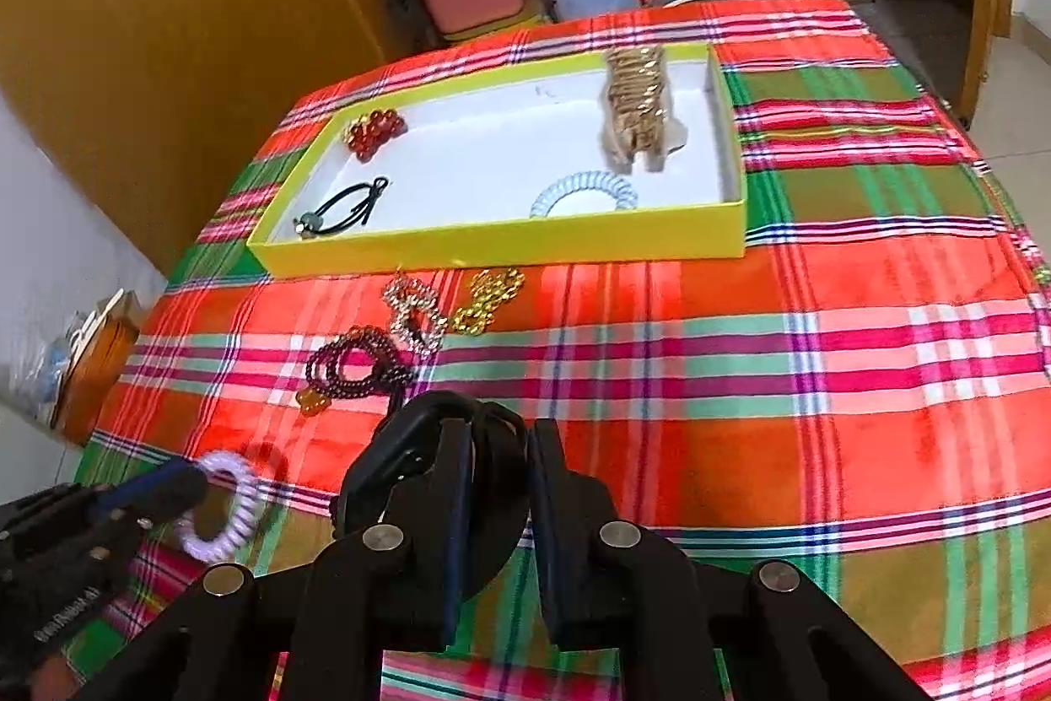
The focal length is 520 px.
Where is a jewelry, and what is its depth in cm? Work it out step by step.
Position in the image: (495, 286)
Edges: (456, 332), (510, 268)
Apparent size = √((510 - 456)² + (332 - 268)²) = 84 px
Actual size ≈ 4.1 cm
Distance = focal length × actual size / apparent size = 520 × 4.1 / 84 = 25.4 cm
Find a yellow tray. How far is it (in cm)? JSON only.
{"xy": [710, 229], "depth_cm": 20.3}
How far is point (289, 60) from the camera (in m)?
0.739
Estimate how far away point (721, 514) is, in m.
0.154
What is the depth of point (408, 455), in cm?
14.2
